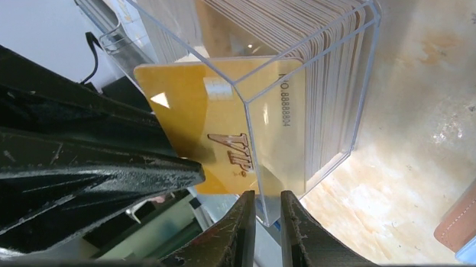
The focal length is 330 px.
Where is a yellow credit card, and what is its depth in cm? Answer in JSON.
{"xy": [199, 106], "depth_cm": 11.3}
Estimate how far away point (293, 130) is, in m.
0.127
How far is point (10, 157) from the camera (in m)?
0.097
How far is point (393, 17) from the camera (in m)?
0.113
